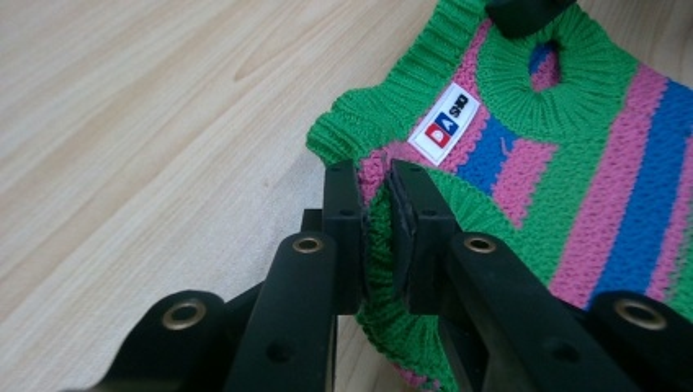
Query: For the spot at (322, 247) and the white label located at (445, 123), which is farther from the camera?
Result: The white label located at (445, 123)
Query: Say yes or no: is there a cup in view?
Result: No, there is no cup.
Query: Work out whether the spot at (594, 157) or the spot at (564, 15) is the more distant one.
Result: The spot at (564, 15)
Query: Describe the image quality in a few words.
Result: Evenly lit, slightly soft and grainy.
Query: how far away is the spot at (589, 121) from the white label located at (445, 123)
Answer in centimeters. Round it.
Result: About 6 cm
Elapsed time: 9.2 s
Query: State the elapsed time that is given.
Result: The elapsed time is 9.2 s.
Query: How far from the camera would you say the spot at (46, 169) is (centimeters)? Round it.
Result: About 15 cm
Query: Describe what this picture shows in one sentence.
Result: Black gripper jaws are holding the edge of a green, pink and blue striped knitted garment lying on a light wood-grain surface.
